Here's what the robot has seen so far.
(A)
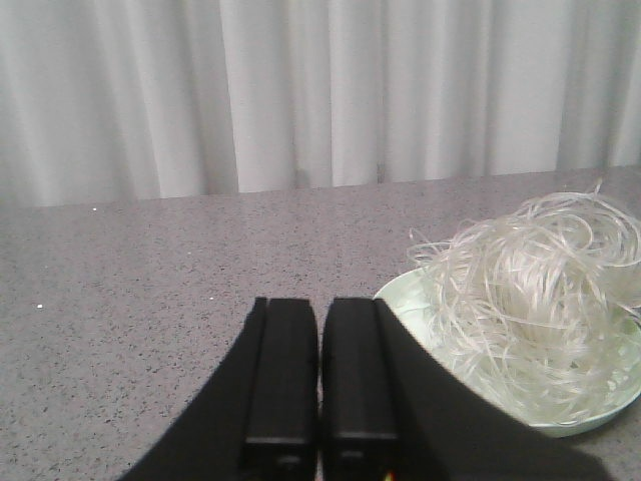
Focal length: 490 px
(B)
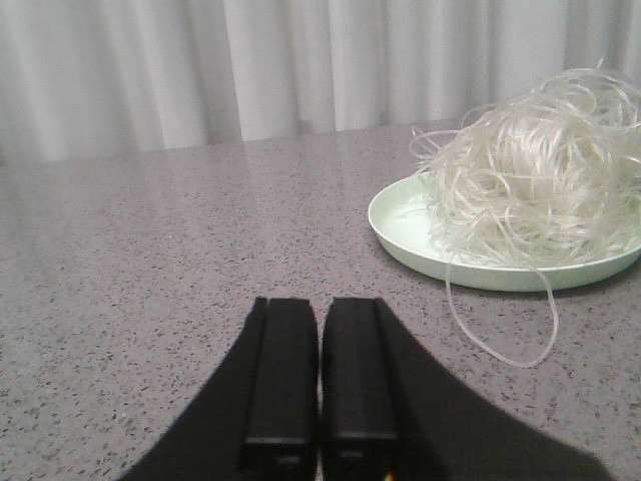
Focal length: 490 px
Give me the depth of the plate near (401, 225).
37.8 centimetres

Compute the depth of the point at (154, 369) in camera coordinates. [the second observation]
25.1 centimetres

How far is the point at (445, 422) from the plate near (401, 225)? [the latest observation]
31.4 centimetres

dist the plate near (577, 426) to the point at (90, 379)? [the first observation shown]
31.5 centimetres

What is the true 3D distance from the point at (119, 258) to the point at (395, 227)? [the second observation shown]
21.3 centimetres

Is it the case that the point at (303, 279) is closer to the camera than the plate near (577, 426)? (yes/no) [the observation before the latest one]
No

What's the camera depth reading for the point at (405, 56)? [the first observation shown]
65.5 centimetres

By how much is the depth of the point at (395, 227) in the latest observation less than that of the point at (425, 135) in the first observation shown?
31.2 centimetres

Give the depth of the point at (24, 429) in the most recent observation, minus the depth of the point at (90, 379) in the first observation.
-13.2 centimetres

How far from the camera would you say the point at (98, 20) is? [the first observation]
62.7 centimetres

